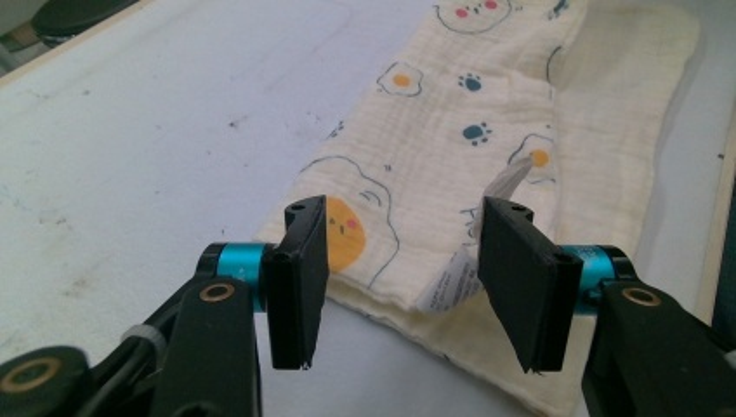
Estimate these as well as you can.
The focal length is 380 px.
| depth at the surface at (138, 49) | 341 millimetres |
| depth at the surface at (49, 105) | 303 millimetres |
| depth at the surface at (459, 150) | 201 millimetres |
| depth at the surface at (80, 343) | 170 millimetres |
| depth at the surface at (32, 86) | 326 millimetres |
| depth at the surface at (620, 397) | 64 millimetres |
